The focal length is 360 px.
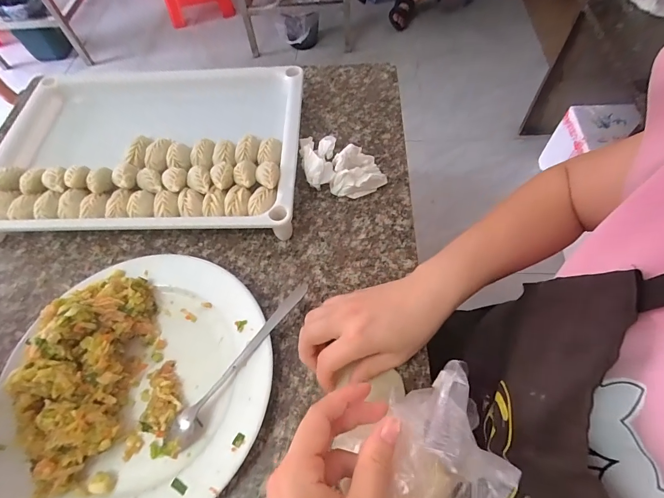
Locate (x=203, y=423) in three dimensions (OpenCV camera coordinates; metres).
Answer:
(-0.114, 0.155, 0.319)

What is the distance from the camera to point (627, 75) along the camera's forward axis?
866 millimetres

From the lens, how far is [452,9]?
1951 millimetres

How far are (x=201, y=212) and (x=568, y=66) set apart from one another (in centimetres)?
126.9

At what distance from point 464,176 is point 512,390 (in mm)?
1226

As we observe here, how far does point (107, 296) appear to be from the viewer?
0.349 m

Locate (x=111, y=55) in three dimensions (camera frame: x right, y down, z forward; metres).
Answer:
(-1.185, -1.043, 1.935)

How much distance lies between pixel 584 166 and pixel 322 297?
11.16 inches

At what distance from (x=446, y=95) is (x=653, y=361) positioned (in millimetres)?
1513

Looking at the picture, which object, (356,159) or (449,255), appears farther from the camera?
(356,159)

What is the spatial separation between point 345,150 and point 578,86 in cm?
111.4

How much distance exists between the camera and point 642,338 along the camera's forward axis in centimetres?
20.2

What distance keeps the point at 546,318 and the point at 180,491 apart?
31.5 centimetres

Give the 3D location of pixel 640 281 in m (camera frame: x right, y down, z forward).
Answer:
(0.181, 0.019, 0.211)

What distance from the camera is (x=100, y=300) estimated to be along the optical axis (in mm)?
339

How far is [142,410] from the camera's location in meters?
0.328

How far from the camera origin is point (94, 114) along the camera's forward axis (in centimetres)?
55.7

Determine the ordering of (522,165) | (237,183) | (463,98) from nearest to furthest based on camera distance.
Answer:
(237,183), (522,165), (463,98)

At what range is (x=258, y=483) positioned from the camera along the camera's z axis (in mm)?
305

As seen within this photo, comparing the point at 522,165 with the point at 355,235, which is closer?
the point at 355,235

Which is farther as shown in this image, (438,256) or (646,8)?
(646,8)

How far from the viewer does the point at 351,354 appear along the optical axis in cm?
29.8

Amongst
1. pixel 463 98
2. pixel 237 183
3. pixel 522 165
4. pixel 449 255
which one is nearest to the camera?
pixel 449 255
